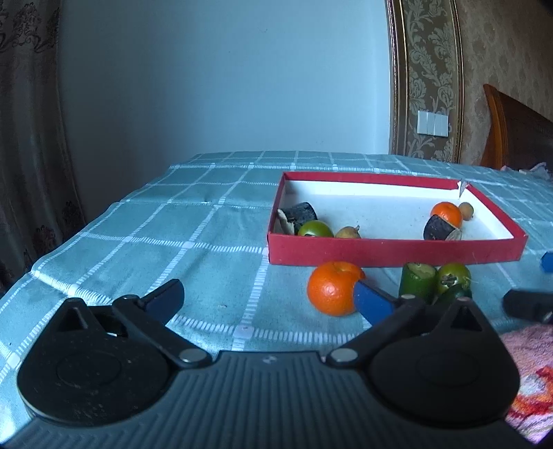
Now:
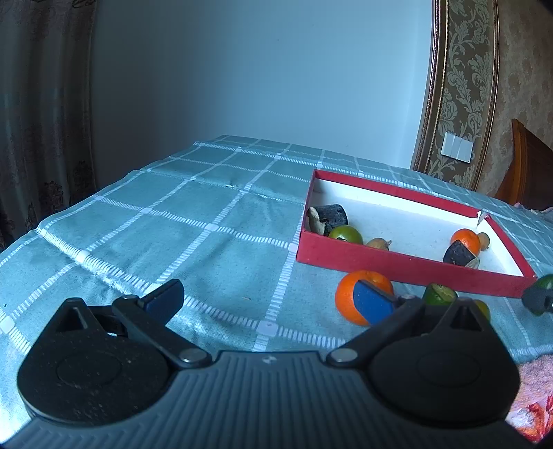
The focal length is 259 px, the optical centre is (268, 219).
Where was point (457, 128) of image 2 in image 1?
[429, 104]
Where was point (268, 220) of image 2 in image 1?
[241, 229]
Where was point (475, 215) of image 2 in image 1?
[456, 186]
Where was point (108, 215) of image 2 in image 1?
[93, 249]
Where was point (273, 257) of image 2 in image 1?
[248, 263]
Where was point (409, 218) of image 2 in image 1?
[386, 202]
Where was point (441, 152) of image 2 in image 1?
[417, 131]
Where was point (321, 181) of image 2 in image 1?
[293, 182]
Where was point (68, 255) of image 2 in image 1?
[60, 291]
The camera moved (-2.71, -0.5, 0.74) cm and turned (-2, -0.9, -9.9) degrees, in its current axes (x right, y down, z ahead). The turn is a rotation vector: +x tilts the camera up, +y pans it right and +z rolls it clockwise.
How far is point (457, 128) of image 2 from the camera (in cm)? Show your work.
Same point in image 1: (429, 104)
Lens distortion: too large to triangulate
Depth by eye ≈ 75.3 cm
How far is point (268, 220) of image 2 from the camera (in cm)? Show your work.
Same point in image 1: (241, 229)
Lens distortion: small
Without the rotation = (241, 229) rotated by (2, 0.9, 9.9) degrees = (245, 216)
Disparity in x = 245 − 268 = -23 px
Pixels from centre = 245 − 268 = -23 px
Depth = (focal length × move right − pixels from centre × move ahead) / disparity = (259 × (-2.71) − (-23) × 0.74) / (-23) = (-701.89 − (-17.02)) / (-23) = -684.87 / (-23) = 29.8 cm
